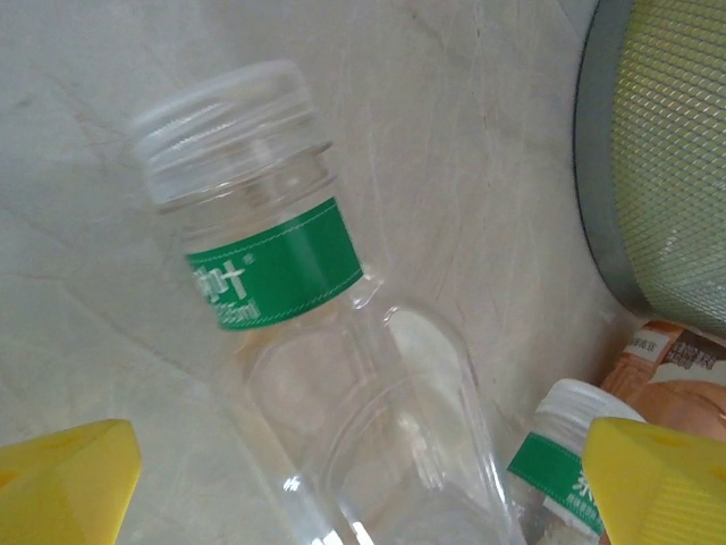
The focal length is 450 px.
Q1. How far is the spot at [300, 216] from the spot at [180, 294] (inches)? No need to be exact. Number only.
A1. 2

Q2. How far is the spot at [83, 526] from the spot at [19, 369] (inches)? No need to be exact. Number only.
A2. 2

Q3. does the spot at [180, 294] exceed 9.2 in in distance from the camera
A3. no

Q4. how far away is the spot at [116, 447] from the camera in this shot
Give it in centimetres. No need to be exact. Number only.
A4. 8

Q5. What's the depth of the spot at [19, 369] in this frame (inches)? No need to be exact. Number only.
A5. 4

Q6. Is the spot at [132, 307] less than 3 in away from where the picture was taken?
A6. no

